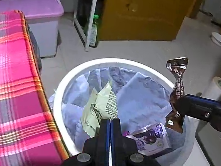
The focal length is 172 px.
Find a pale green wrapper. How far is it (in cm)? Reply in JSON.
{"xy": [97, 107], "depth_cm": 14.9}
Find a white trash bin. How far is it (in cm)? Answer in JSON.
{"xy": [69, 79], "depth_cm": 27.9}
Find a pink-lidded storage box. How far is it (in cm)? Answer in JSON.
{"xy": [35, 14], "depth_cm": 77.6}
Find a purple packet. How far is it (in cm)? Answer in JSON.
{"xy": [150, 139], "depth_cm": 28.5}
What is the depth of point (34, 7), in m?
0.837
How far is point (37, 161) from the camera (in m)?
0.151
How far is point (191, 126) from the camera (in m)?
0.268
